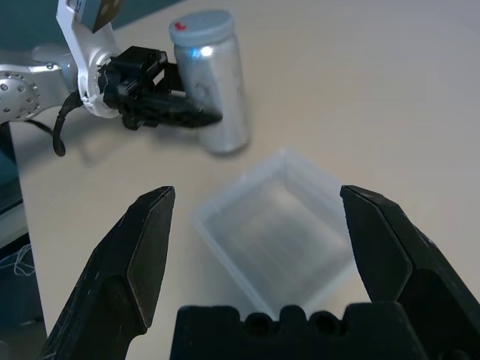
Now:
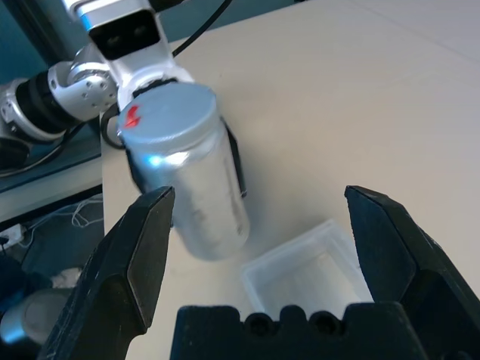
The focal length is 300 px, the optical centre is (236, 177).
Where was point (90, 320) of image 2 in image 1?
on the gripper
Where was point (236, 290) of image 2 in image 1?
[197, 256]
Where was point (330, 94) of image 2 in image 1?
[255, 57]
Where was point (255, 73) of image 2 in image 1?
hidden
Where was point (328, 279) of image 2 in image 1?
[292, 218]
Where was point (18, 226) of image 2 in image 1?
out of view
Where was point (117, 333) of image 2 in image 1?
on the gripper
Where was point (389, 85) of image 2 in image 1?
[309, 39]
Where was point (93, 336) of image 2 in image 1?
on the gripper
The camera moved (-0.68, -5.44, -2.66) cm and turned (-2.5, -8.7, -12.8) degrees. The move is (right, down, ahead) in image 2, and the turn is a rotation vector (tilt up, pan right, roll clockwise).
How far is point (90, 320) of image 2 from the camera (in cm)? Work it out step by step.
Match in image 1: it moves with the camera, so can't triangulate
Estimated depth ≈ 6.6 cm
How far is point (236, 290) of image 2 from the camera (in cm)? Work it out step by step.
Match in image 1: (197, 256)
Lens distortion: small
Without the rotation = (197, 256) rotated by (2.5, 8.7, 12.8) degrees = (228, 236)
Shift in y = 236 - 290 = -54 px
Pixels from centre = 236 - 177 = 59 px
Depth = (focal length * move down - pixels from centre * move ahead) / shift = (300 * (-5.44) - 59 * (-2.66)) / (-54) = (-1632 - (-156.94)) / (-54) = -1475.06 / (-54) = 27.3 cm
